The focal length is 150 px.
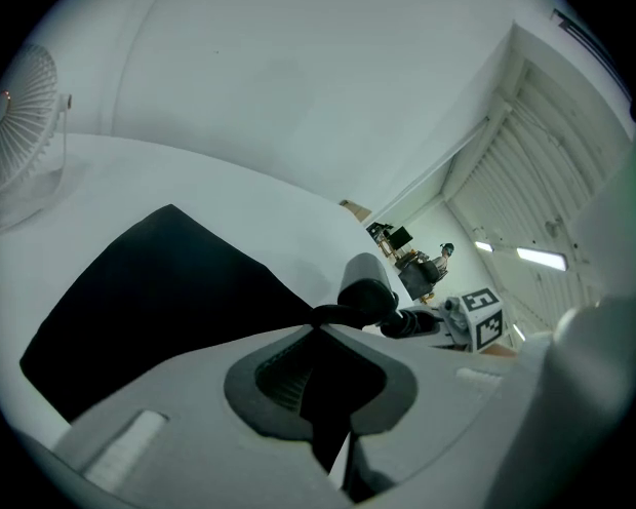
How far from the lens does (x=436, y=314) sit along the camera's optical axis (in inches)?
8.93

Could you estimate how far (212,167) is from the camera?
26.0 cm

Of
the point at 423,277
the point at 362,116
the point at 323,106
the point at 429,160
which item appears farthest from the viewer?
the point at 423,277

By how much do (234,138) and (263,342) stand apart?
47.9 centimetres

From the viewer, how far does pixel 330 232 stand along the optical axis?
17.10 inches

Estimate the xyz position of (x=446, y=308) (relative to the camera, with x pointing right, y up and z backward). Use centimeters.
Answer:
(21.9, -9.4, -21.3)

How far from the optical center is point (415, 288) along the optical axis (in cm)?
178.3

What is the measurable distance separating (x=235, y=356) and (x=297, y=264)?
0.215m

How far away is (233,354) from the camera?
65 mm

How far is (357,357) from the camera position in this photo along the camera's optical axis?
70 millimetres

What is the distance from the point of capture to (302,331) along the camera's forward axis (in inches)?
3.87

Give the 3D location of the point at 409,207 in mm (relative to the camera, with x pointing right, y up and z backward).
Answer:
(1967, 990, -2956)

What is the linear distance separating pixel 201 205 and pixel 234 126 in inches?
10.77

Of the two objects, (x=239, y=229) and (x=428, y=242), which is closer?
(x=239, y=229)

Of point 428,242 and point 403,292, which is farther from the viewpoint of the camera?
point 428,242

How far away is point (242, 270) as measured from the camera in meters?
0.195

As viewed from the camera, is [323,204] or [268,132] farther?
[323,204]

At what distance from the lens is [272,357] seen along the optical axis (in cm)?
6.7

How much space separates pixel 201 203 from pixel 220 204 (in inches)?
1.23

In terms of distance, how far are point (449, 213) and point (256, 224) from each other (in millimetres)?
4813

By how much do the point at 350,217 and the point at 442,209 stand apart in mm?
4294

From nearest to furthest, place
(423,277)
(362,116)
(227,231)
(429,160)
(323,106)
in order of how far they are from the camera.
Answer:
(227,231) → (323,106) → (362,116) → (429,160) → (423,277)

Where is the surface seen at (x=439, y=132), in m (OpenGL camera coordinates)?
(0.862, 0.851, -0.746)
